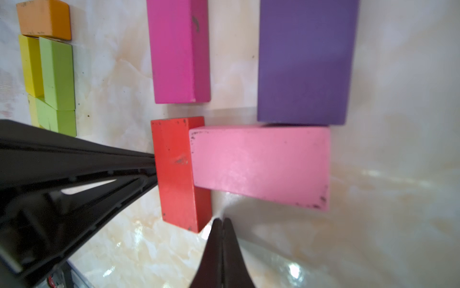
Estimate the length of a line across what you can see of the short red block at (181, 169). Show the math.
True size ≈ 5.8 cm
Edge pixels: (177, 118), (186, 229)
Apparent size = √((186 - 177)² + (229 - 118)²) = 111 px
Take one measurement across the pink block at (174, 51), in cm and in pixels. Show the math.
True size ≈ 3.1 cm
Edge pixels: (151, 52), (209, 50)
Apparent size = √((209 - 151)² + (52 - 50)²) = 58 px
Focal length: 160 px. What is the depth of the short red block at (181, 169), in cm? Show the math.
Depth = focal length · true size / apparent size = 160 · 5.8 / 111 = 8.4 cm
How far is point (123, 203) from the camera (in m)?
0.10
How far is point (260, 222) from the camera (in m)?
0.09
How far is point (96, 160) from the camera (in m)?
0.08
